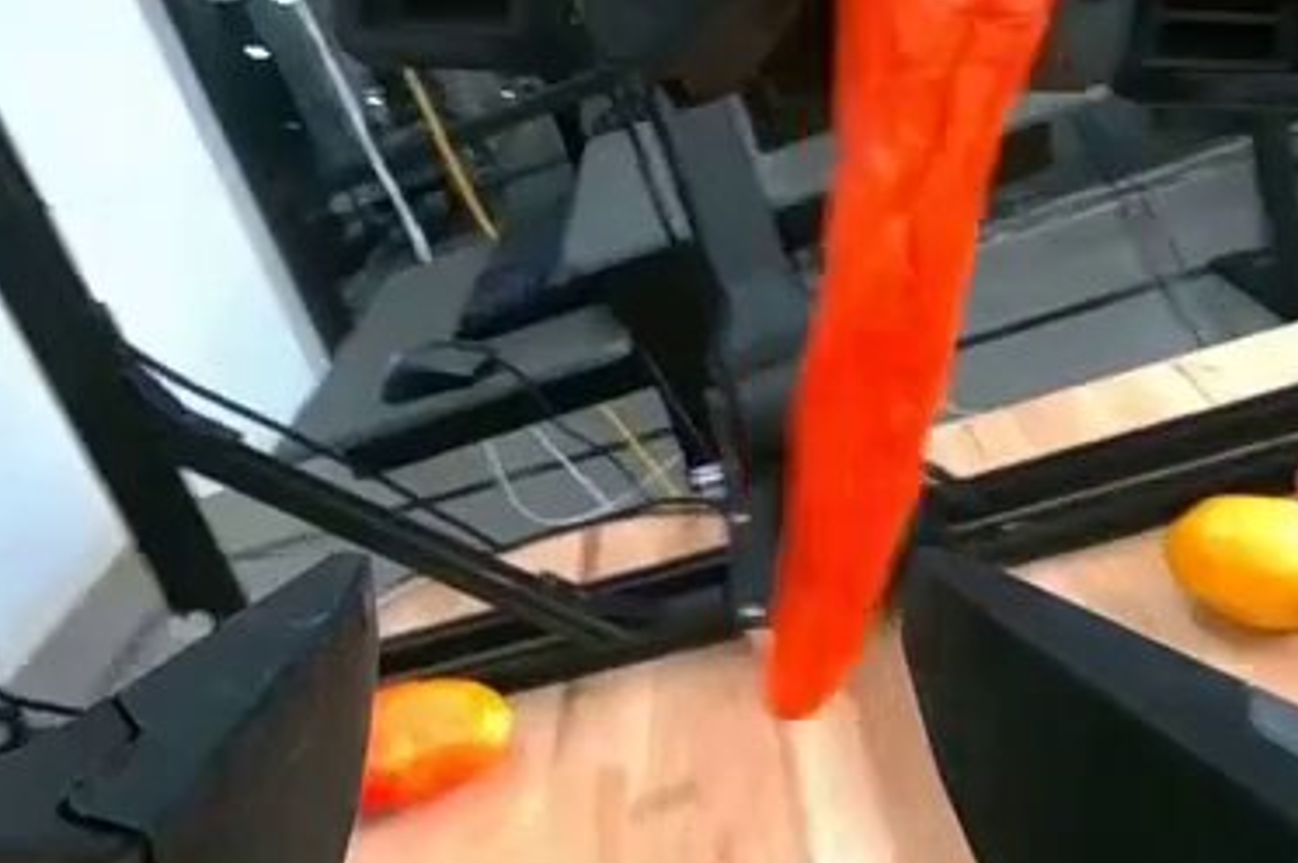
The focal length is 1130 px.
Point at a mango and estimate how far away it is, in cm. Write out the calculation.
Location: (429, 739)
Edges: (438, 680), (438, 795)
Size in the image = 795 - 680 = 115 px
Physical size ~ 5.9 cm
Depth = focal length * physical size / size in the image = 1130 * 5.9 / 115 = 58.0 cm
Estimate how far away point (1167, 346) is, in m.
2.57
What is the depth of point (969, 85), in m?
0.11
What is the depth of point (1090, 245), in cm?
322.9
